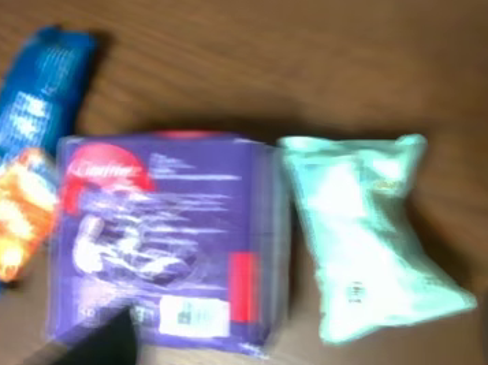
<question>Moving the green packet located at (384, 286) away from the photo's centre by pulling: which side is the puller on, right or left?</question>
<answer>Right.</answer>
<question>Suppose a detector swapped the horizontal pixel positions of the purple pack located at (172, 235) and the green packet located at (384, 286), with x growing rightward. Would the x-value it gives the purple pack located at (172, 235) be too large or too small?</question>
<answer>Too large.</answer>
